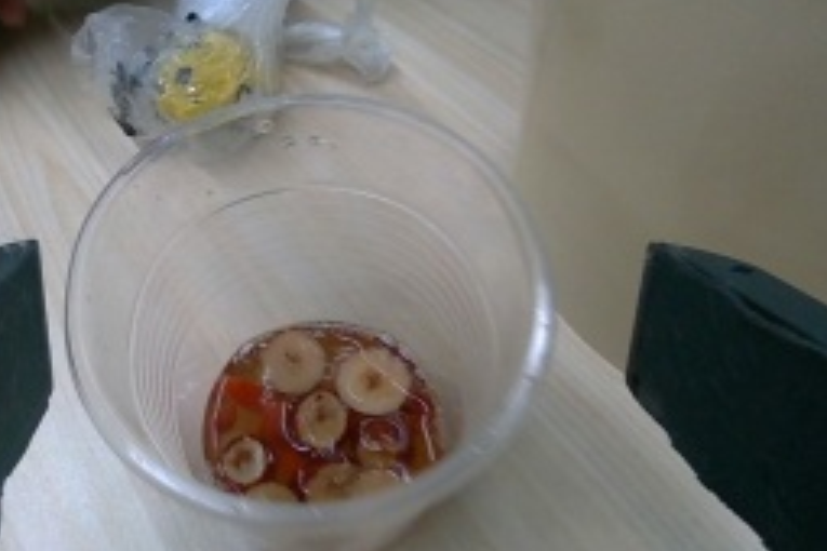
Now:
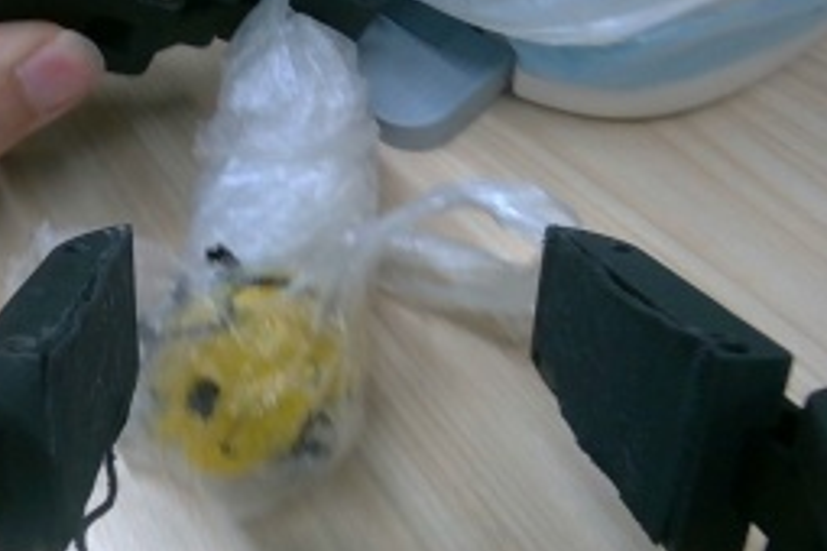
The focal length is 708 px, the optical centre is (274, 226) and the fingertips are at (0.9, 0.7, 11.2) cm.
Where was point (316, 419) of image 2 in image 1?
[243, 89]
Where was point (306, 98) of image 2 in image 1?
out of view
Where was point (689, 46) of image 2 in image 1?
out of view
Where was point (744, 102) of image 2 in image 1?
out of view
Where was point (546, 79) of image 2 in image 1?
out of view
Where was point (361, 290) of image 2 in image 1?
[271, 36]
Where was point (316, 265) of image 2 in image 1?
[245, 22]
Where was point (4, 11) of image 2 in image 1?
out of view
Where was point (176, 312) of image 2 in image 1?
[167, 42]
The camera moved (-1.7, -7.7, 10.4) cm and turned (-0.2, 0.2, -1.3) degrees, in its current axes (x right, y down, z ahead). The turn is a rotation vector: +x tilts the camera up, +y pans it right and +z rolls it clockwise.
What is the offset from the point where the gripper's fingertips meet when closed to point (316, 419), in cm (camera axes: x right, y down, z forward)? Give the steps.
In image 1: (243, 89)
Lens distortion: small
Without the rotation = (243, 89) rotated by (0.2, -0.2, 1.3) degrees = (244, 86)
Parallax in y = 86 - 419 = -333 px
Pixels from centre = 86 - 226 = -140 px
Depth = (focal length × move down - pixels from centre × move ahead) / parallax = (708 × (-7.7) - (-140) × 10.4) / (-333) = (-5451.6 - (-1456)) / (-333) = -3995.6 / (-333) = 12.0 cm
Right of the camera = (x - centre x) × depth / focal length = (316 - 274) × 12.0 / 708 = 0.7 cm
Down from the camera = (y - centre y) × depth / focal length = (419 - 226) × 12.0 / 708 = 3.3 cm
From the fingertips = (right, down, depth) - fingertips = (0.7, 3.3, 12.0) - (0.9, 0.7, 11.2) = (-0.2, 2.6, 0.8) cm
Between the fingers? no
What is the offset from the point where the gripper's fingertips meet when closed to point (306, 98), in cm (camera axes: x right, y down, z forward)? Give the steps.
In image 1: out of view, so can't triangulate
Depth ≈ 13.1 cm
Right of the camera = (x - centre x) × depth / focal length = (306 - 274) × 13.1 / 708 = 0.6 cm
Down from the camera = (y - centre y) × depth / focal length = (98 - 226) × 13.1 / 708 = -2.4 cm
From the fingertips = (right, down, depth) - fingertips = (0.6, -2.4, 13.1) - (0.9, 0.7, 11.2) = (-0.3, -3.1, 1.9) cm
Between the fingers? no
